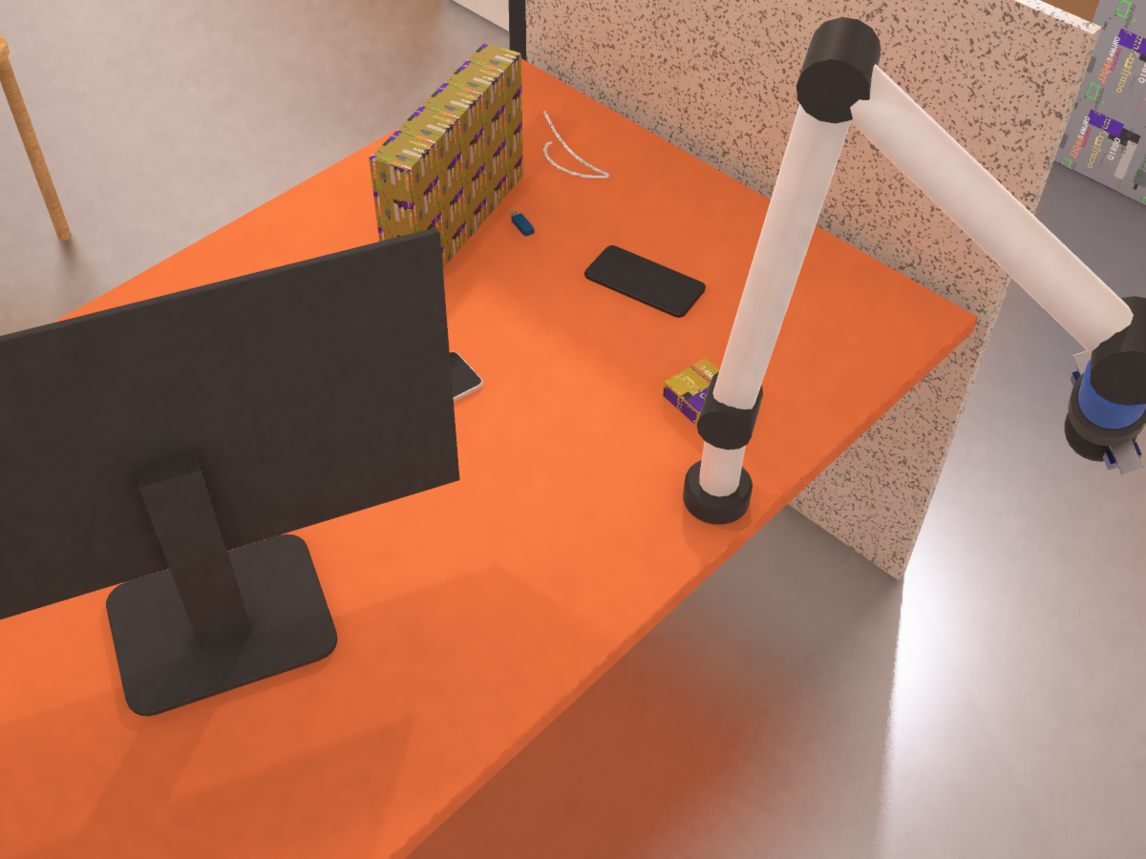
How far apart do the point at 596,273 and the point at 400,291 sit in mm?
641

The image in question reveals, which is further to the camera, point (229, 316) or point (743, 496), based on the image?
point (743, 496)

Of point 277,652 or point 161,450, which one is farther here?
point 277,652

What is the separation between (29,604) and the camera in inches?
49.08

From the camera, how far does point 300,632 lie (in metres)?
1.373

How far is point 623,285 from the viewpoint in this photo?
1.736 m

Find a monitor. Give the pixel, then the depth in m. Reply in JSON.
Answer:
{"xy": [221, 456], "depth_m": 1.204}

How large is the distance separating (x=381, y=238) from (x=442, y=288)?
55.5 cm

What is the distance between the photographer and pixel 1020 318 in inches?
103.20

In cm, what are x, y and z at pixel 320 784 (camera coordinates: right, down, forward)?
(-24.7, 34.7, 127.1)

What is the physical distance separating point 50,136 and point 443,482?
81.05 inches

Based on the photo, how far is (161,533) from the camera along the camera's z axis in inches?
47.54

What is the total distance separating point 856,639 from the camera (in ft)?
6.952

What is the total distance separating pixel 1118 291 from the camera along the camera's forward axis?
8.786 ft

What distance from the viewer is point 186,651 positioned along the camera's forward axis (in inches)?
53.36

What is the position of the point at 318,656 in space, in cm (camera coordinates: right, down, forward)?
(-26.5, 23.6, 135.5)

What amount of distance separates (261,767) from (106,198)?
189.4cm

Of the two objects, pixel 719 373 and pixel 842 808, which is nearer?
pixel 719 373

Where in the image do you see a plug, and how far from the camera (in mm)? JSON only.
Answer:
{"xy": [521, 223], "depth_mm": 1814}
